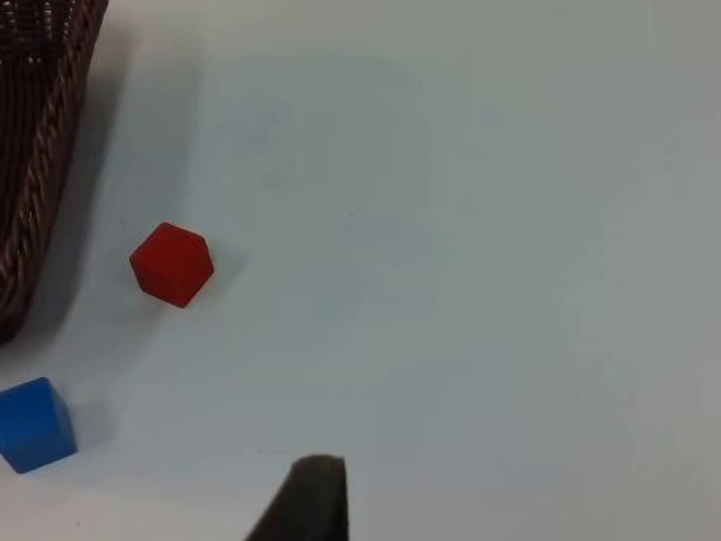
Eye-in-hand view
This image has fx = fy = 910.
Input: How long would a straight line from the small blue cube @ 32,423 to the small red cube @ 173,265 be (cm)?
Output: around 10.7 centimeters
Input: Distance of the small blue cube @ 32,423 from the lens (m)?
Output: around 0.421 meters
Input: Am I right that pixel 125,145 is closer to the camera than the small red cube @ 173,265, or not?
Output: no
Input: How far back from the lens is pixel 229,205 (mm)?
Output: around 546 millimeters
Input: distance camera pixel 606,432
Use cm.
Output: around 43.5 centimeters
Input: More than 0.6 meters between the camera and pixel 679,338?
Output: no
